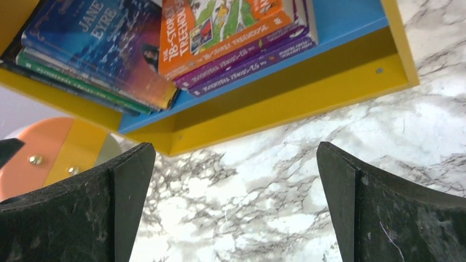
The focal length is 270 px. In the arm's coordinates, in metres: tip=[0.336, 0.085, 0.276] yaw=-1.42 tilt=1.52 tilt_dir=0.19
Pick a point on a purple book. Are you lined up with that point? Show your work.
Purple book: pixel (302, 40)
Spot straight below the gripper: (369, 232)
Offset right in the image ≈ 0.020 m (measured in the arm's xy plane; from this camera angle, the point appears left of the landing spot)
Offset up in the image ≈ 0.168 m
Image right, in the arm's axes = (cos(yaw), sin(yaw)) = (cos(-1.42), sin(-1.42)) = (0.150, -0.989)
Image up, in the arm's axes = (-sin(yaw), cos(yaw)) = (0.989, 0.150)
Move = offset right × image right + offset up × image up = 0.020 × (0.150, -0.989) + 0.168 × (0.989, 0.150) = (0.169, 0.005) m
New position = tip + move = (0.336, 0.085) + (0.169, 0.005) = (0.505, 0.090) m
Distance to move = √(0.169² + 0.005²) = 0.169 m
Lined up (within 0.02 m)? 0.169 ≥ 0.02, so no
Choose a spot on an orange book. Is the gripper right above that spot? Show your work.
Orange book: pixel (232, 7)
Spot straight below the gripper: (369, 232)
Offset right in the image ≈ -0.036 m
Offset up in the image ≈ 0.215 m
Image right, in the arm's axes = (cos(yaw), sin(yaw)) = (cos(-1.42), sin(-1.42)) = (0.150, -0.989)
Image up, in the arm's axes = (-sin(yaw), cos(yaw)) = (0.989, 0.150)
Move = offset right × image right + offset up × image up = -0.036 × (0.150, -0.989) + 0.215 × (0.989, 0.150) = (0.207, 0.068) m
New position = tip + move = (0.336, 0.085) + (0.207, 0.068) = (0.543, 0.153) m
Distance to move = √(0.207² + 0.068²) = 0.218 m
Lined up (within 0.02 m)? 0.218 ≥ 0.02, so no
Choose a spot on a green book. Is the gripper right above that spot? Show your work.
Green book: pixel (24, 61)
Spot straight below the gripper: (369, 232)
Offset right in the image ≈ -0.326 m
Offset up in the image ≈ 0.215 m
Image right, in the arm's axes = (cos(yaw), sin(yaw)) = (cos(-1.42), sin(-1.42)) = (0.150, -0.989)
Image up, in the arm's axes = (-sin(yaw), cos(yaw)) = (0.989, 0.150)
Move = offset right × image right + offset up × image up = -0.326 × (0.150, -0.989) + 0.215 × (0.989, 0.150) = (0.164, 0.355) m
New position = tip + move = (0.336, 0.085) + (0.164, 0.355) = (0.500, 0.440) m
Distance to move = √(0.164² + 0.355²) = 0.391 m
Lined up (within 0.02 m)? 0.391 ≥ 0.02, so no
